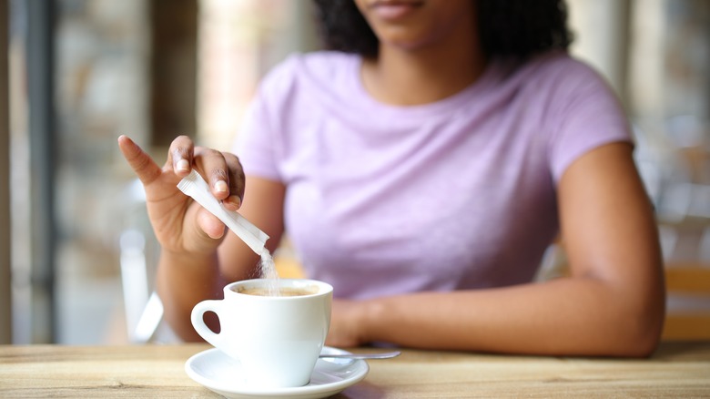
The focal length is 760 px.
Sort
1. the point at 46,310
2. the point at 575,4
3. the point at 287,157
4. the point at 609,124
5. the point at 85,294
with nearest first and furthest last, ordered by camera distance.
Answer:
the point at 609,124 < the point at 287,157 < the point at 46,310 < the point at 85,294 < the point at 575,4

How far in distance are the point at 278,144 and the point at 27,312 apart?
5.08 feet

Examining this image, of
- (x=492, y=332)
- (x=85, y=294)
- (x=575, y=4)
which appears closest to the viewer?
(x=492, y=332)

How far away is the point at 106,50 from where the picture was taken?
396 cm

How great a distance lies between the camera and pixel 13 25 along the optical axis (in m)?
1.73

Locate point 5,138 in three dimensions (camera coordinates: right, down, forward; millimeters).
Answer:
(-708, -125, 1537)

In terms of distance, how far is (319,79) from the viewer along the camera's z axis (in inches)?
57.5

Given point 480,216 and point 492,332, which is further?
point 480,216

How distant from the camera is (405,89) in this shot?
4.49 feet

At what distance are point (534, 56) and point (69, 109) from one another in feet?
9.67

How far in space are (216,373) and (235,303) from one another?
0.10 meters

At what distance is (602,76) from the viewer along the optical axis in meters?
1.33

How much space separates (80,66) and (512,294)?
3.36m

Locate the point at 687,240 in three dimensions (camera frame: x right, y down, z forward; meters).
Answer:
(2.80, 0.35, 6.37)

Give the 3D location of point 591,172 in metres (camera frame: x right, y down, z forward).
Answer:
(0.36, -0.04, 1.14)

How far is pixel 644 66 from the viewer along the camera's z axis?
9922 mm

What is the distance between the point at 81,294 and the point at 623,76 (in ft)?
18.0

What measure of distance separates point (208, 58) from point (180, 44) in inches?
107

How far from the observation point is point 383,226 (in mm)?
1305

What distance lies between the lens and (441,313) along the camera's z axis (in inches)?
38.8

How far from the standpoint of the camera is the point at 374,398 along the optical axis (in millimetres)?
773

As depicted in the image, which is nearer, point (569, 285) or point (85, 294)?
point (569, 285)

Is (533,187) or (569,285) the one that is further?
(533,187)
